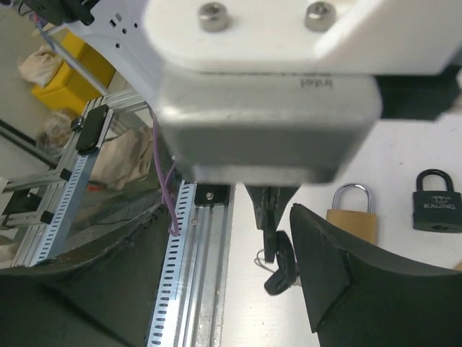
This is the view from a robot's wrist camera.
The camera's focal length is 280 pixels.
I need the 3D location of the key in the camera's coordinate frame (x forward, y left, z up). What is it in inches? (5.9, -1.0, -1.7)
